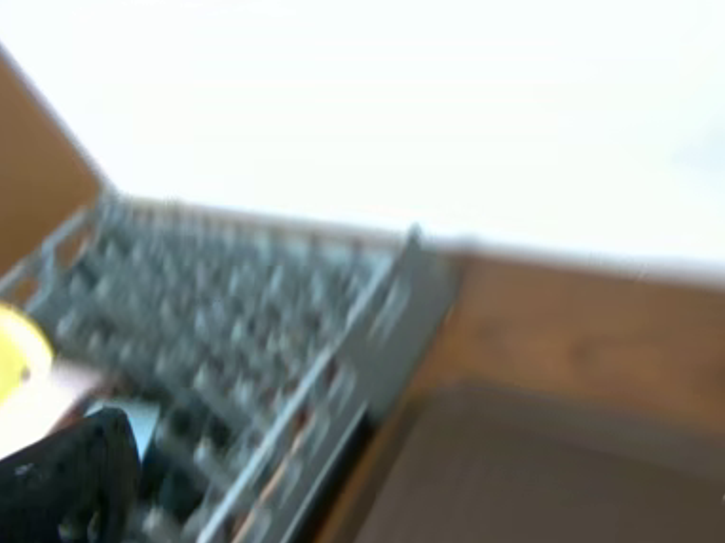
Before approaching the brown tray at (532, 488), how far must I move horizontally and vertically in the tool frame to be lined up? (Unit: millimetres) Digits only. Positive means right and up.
[72, -278]
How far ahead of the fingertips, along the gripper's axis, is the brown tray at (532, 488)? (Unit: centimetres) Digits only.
26.0
